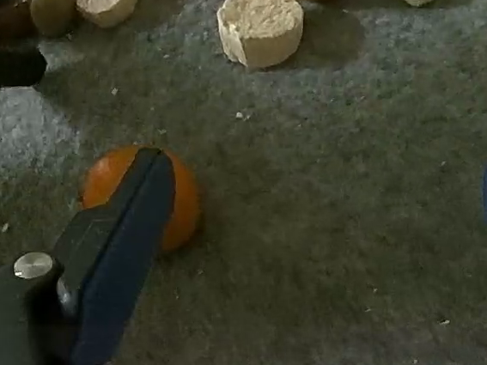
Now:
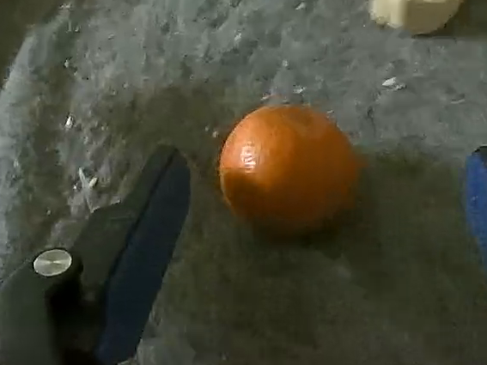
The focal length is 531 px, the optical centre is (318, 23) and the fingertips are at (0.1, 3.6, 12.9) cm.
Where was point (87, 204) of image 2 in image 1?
[3, 247]
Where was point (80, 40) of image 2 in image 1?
out of view
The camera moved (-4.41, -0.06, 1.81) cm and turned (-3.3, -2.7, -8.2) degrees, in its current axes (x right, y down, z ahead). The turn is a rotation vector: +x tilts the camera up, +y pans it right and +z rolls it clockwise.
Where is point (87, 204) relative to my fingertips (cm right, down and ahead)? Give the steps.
In image 1: (3, 247)
Lens distortion: too large to triangulate
Depth by eye: about 14.1 cm
Right of the camera: about -6.9 cm
Down from the camera: about 5.4 cm
Offset = (right, down, depth) - fingertips = (-6.9, 5.4, 14.1) - (0.1, 3.6, 12.9) = (-7.0, 1.8, 1.2) cm
If I closed now, would that point be between the fingertips? no
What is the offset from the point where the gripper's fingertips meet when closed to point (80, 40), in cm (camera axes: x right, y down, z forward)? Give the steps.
In image 1: out of view, so can't triangulate
Depth by eye: about 18.3 cm
Right of the camera: about -8.9 cm
Down from the camera: about 0.7 cm
Offset = (right, down, depth) - fingertips = (-8.9, 0.7, 18.3) - (0.1, 3.6, 12.9) = (-9.0, -2.9, 5.4) cm
If I closed now, would that point be between the fingertips? no
